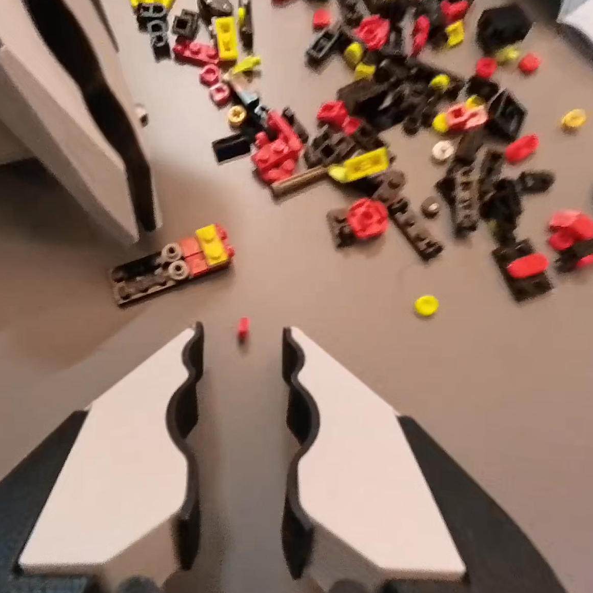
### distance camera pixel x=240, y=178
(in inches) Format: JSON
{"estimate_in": 7.6}

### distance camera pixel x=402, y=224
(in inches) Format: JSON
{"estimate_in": 7.6}

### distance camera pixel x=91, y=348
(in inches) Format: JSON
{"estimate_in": 6.2}

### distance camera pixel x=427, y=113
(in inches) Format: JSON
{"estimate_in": 8.3}

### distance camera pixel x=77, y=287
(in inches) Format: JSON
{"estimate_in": 6.5}

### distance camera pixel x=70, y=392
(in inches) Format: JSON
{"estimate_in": 5.9}

